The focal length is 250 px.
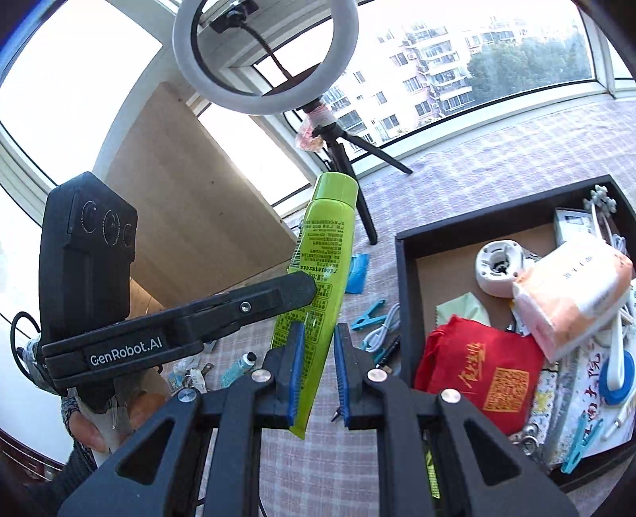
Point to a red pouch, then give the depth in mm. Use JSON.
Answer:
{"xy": [481, 370], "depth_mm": 150}

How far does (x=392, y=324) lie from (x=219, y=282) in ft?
1.386

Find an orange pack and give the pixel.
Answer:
(576,294)

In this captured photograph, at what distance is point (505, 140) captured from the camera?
1.007 ft

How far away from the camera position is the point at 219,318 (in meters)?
0.094

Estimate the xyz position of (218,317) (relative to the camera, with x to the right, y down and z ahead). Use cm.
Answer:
(-4.2, 2.2, 9.3)

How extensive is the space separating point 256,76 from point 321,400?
0.511 meters

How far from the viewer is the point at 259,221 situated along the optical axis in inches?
16.52

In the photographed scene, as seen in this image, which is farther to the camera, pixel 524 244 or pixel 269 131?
pixel 269 131

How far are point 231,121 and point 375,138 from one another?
29.5 cm

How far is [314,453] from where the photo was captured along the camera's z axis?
9.62 inches

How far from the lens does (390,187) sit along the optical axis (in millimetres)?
418

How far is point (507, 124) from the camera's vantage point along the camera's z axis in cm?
31.6

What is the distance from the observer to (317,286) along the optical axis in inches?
4.95

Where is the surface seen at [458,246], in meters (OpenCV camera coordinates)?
(0.178, -0.024, 0.276)

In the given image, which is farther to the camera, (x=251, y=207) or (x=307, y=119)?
(x=251, y=207)

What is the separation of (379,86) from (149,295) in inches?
33.85

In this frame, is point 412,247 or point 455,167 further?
point 455,167

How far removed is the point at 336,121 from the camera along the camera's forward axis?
0.972 ft
